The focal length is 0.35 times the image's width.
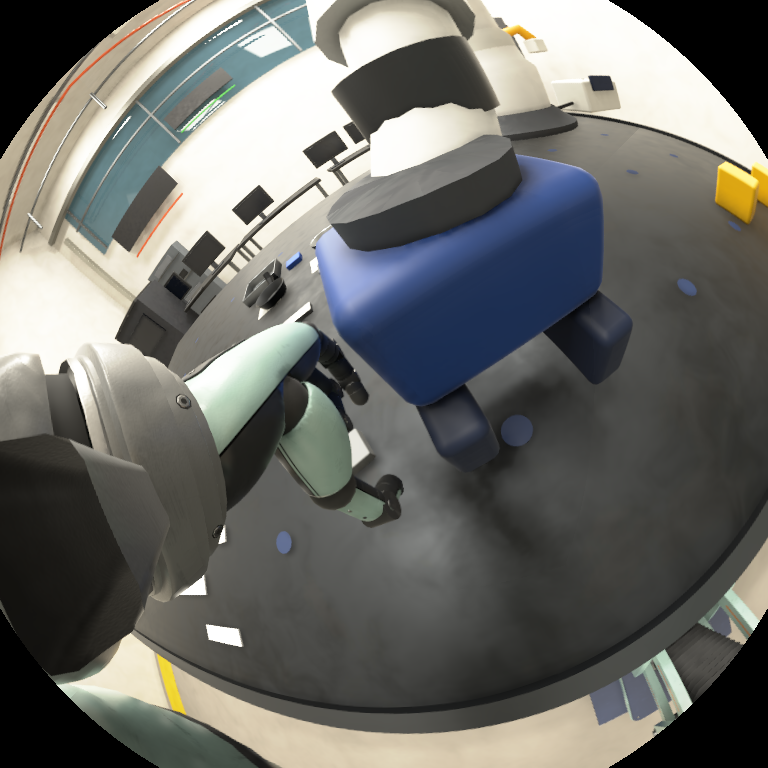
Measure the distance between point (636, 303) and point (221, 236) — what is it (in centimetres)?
538.5

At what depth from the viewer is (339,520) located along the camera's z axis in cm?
26.6

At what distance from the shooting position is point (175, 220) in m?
3.086

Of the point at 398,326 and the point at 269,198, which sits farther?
the point at 269,198

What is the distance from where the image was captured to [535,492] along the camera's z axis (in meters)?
0.187

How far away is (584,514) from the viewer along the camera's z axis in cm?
15.4

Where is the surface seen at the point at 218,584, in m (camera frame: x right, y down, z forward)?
(-0.278, 0.337, 0.300)

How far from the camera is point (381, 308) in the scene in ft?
0.327

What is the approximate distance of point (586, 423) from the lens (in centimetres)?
18.8

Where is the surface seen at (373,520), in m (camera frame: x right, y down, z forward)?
(-0.005, 0.070, 0.125)

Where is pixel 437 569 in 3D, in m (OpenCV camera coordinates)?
(0.047, 0.163, 0.193)

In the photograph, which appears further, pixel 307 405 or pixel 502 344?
pixel 502 344

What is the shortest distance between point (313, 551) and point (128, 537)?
31.6 centimetres

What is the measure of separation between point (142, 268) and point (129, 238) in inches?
29.30

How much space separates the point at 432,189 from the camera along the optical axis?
0.080 m

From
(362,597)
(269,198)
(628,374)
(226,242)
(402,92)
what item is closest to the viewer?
(402,92)

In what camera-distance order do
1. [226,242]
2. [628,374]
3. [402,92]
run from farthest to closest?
[226,242] > [628,374] > [402,92]

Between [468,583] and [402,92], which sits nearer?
[402,92]

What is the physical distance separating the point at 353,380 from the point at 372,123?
0.608 feet

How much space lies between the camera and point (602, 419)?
180 mm

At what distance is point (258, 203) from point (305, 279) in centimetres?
260.9

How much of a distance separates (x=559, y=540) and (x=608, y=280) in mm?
292

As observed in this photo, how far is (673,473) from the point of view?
0.391 feet
